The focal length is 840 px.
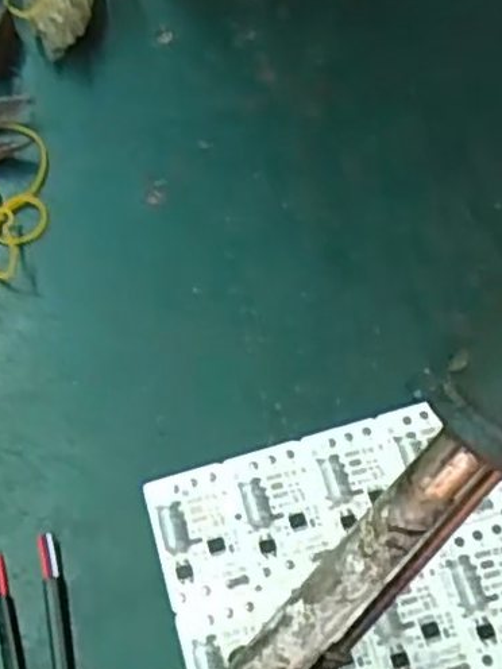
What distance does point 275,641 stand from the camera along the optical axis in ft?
0.63

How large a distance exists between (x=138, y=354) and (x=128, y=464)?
1.58 inches

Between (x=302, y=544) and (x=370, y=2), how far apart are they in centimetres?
23.6

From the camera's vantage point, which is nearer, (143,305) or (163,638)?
(163,638)

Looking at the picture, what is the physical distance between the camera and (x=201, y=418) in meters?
0.27

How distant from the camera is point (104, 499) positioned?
0.26 meters

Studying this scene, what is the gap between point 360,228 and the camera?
0.996ft

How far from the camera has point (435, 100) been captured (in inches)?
13.18

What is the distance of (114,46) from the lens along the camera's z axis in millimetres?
351

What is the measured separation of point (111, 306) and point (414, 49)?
0.17 m

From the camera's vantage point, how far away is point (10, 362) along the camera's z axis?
0.28 m

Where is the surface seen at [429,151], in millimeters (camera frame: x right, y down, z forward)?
(68, -70, 319)

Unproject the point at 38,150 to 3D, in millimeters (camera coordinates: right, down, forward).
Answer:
(-84, -72, 326)

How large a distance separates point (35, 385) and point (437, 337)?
13.4 cm

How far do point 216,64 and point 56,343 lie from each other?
14.1cm

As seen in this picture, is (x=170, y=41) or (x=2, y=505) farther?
(x=170, y=41)

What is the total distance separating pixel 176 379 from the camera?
0.28m

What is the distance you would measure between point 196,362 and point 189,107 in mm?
114

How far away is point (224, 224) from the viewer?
0.31 metres

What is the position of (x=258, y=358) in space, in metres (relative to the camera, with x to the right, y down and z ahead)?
(0.002, 0.008, 0.280)

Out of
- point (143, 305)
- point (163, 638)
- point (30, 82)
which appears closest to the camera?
point (163, 638)

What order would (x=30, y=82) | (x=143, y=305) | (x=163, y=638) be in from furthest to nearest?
(x=30, y=82) > (x=143, y=305) > (x=163, y=638)

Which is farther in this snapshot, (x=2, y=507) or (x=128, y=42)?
(x=128, y=42)
